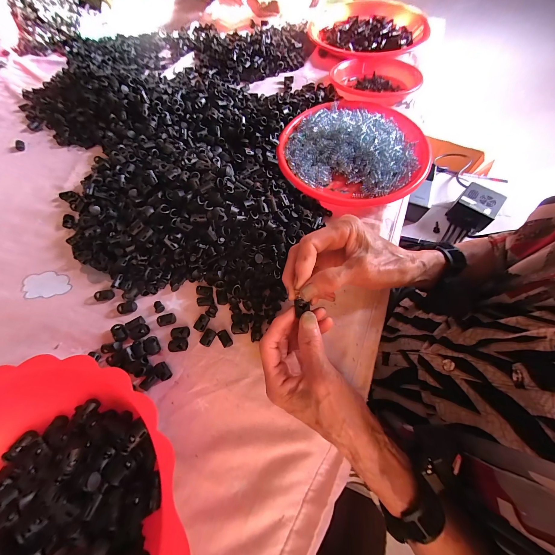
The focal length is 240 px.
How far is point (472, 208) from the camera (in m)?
0.473
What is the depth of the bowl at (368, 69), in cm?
44.7
